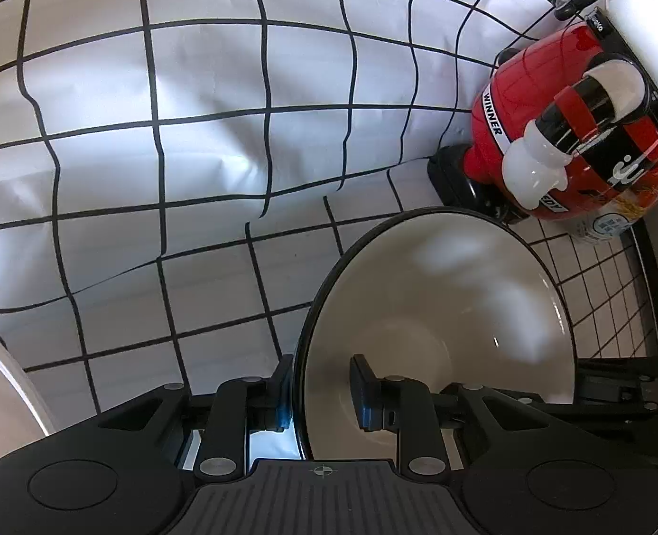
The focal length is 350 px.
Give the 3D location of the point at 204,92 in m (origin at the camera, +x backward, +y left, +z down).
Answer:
(-0.117, 0.047, -0.067)

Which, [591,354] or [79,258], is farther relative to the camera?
[591,354]

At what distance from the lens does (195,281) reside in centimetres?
16.5

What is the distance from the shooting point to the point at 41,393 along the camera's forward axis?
0.123 m

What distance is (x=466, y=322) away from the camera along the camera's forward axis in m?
0.181

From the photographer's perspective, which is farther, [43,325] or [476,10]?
[476,10]

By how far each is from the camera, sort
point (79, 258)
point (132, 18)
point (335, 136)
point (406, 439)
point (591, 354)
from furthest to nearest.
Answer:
point (591, 354), point (335, 136), point (79, 258), point (132, 18), point (406, 439)

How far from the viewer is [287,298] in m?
0.179

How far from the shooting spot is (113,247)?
134mm

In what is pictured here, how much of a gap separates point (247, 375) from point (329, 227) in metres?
0.090

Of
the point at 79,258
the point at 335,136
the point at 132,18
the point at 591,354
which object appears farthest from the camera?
the point at 591,354

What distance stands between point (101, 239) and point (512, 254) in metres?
0.188

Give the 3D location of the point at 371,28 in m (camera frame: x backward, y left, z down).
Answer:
(-0.152, -0.022, -0.123)

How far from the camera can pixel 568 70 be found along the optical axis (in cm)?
12.1

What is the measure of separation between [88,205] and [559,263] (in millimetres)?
330

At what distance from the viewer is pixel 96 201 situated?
12.1 centimetres

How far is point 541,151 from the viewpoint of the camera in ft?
0.402

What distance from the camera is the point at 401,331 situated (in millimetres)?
180

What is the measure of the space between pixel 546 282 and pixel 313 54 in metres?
0.155

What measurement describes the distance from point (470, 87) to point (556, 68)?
3.58 inches

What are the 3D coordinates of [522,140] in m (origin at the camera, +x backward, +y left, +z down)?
(-0.132, -0.084, -0.056)

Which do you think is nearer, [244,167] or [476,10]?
[244,167]

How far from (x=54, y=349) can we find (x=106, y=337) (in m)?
0.030
